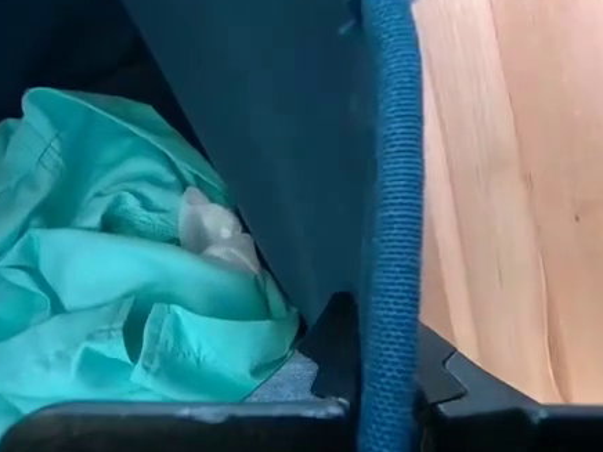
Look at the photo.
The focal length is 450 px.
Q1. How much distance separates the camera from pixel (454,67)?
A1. 187 mm

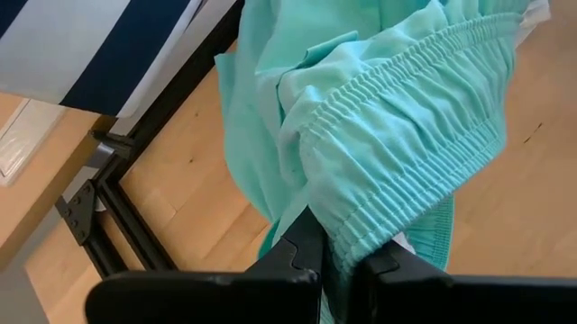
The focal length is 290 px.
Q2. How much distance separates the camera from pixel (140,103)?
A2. 350 mm

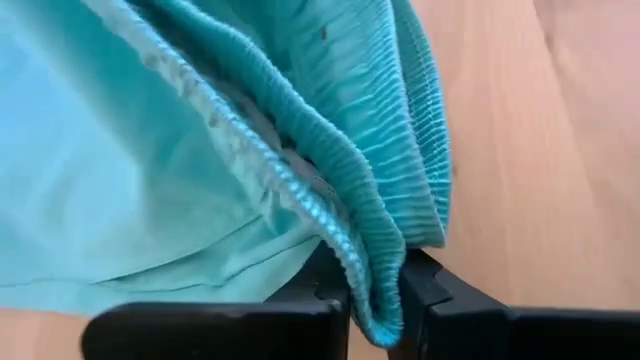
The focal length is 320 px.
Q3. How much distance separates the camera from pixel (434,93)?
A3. 119 mm

